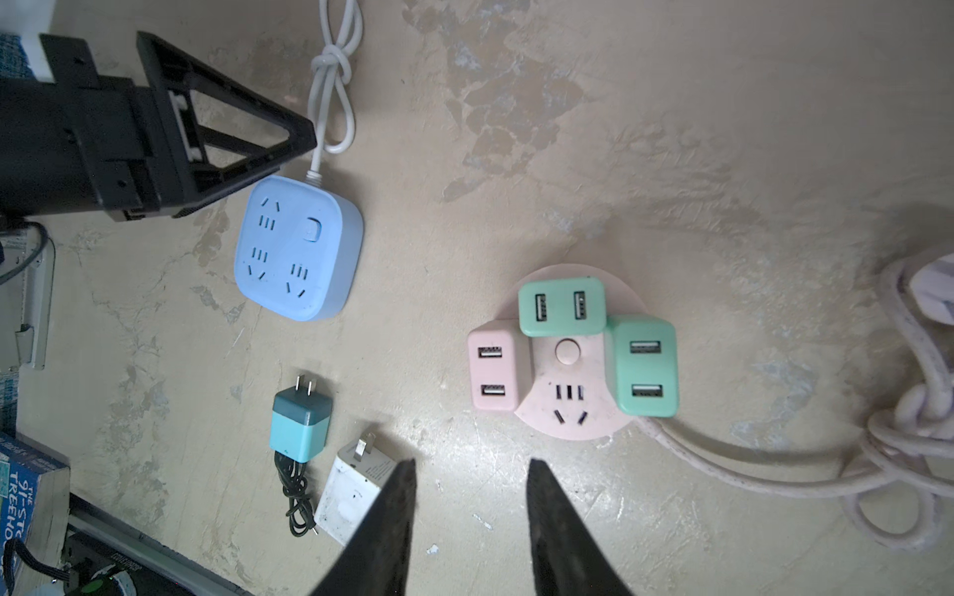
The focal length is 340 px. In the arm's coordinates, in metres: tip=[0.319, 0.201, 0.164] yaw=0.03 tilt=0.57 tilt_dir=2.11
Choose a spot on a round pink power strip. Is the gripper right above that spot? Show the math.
Round pink power strip: at (568, 407)
Going straight down, the gripper lands at: (519, 408)
Gap right in the picture: about 0.022 m
Gap up in the picture: about -0.010 m
Picture right, in the arm's axes = (cos(yaw), sin(yaw)) = (cos(0.03), sin(0.03)) = (1.000, 0.030)
Picture up, in the arm's axes = (-sin(yaw), cos(yaw)) = (-0.030, 1.000)
Move = gap right * picture right + gap up * picture up = 0.022 * (1.000, 0.030) + (-0.010) * (-0.030, 1.000) = (0.022, -0.009) m
Target = tip + move = (0.319, 0.201) + (0.022, -0.009) = (0.341, 0.192) m
Length of the move = sqrt(0.022^2 + (-0.009)^2) = 0.024 m
Lined up (within 0.02 m)? 0.024 >= 0.02, so no
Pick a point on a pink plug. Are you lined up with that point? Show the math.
Pink plug: at (493, 371)
Going straight down, the gripper lands at: (519, 408)
Gap right in the picture: about -0.013 m
Gap up in the picture: about 0.017 m
Picture right, in the arm's axes = (cos(yaw), sin(yaw)) = (cos(0.03), sin(0.03)) = (1.000, 0.030)
Picture up, in the arm's axes = (-sin(yaw), cos(yaw)) = (-0.030, 1.000)
Move = gap right * picture right + gap up * picture up = -0.013 * (1.000, 0.030) + 0.017 * (-0.030, 1.000) = (-0.014, 0.017) m
Target = tip + move = (0.319, 0.201) + (-0.014, 0.017) = (0.305, 0.218) m
Length of the move = sqrt((-0.014)^2 + 0.017^2) = 0.022 m
Lined up (within 0.02 m)? 0.022 >= 0.02, so no
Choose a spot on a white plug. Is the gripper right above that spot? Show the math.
White plug: at (350, 490)
Going straight down, the gripper lands at: (519, 408)
Gap right in the picture: about -0.134 m
Gap up in the picture: about -0.081 m
Picture right, in the arm's axes = (cos(yaw), sin(yaw)) = (cos(0.03), sin(0.03)) = (1.000, 0.030)
Picture up, in the arm's axes = (-sin(yaw), cos(yaw)) = (-0.030, 1.000)
Move = gap right * picture right + gap up * picture up = -0.134 * (1.000, 0.030) + (-0.081) * (-0.030, 1.000) = (-0.132, -0.085) m
Target = tip + move = (0.319, 0.201) + (-0.132, -0.085) = (0.187, 0.116) m
Length of the move = sqrt((-0.132)^2 + (-0.085)^2) = 0.157 m
Lined up (within 0.02 m)? 0.157 >= 0.02, so no
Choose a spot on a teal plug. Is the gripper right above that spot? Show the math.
Teal plug: at (301, 428)
Going straight down, the gripper lands at: (519, 408)
Gap right in the picture: about -0.183 m
Gap up in the picture: about -0.045 m
Picture right, in the arm's axes = (cos(yaw), sin(yaw)) = (cos(0.03), sin(0.03)) = (1.000, 0.030)
Picture up, in the arm's axes = (-sin(yaw), cos(yaw)) = (-0.030, 1.000)
Move = gap right * picture right + gap up * picture up = -0.183 * (1.000, 0.030) + (-0.045) * (-0.030, 1.000) = (-0.182, -0.050) m
Target = tip + move = (0.319, 0.201) + (-0.182, -0.050) = (0.137, 0.151) m
Length of the move = sqrt((-0.182)^2 + (-0.050)^2) = 0.189 m
Lined up (within 0.02 m)? 0.189 >= 0.02, so no
